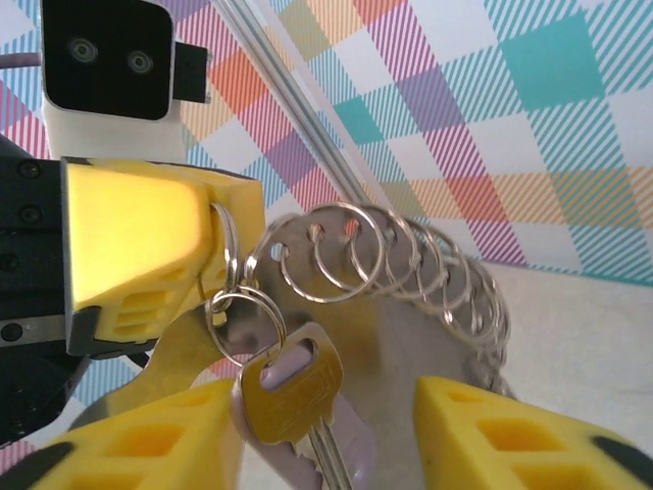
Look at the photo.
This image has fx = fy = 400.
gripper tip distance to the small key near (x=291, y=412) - 0.4 in
